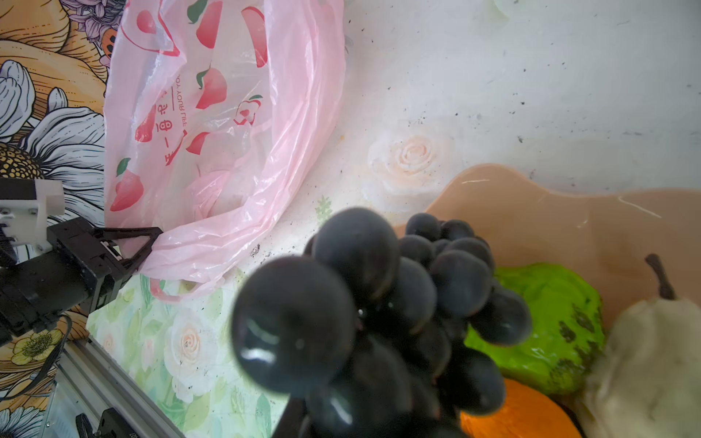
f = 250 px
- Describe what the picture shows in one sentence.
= A bunch of dark grapes is close to the camera above a floral tabletop, with a peach-coloured container of other produce on the right and a pink plastic bag and a black robot gripper on the left.
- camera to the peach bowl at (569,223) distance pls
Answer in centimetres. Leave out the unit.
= 15.3
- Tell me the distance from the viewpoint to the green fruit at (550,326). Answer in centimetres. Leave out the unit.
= 12.1
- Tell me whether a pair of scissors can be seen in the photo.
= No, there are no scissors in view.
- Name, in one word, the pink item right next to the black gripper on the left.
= Bag
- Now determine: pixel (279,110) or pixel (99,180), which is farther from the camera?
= pixel (99,180)
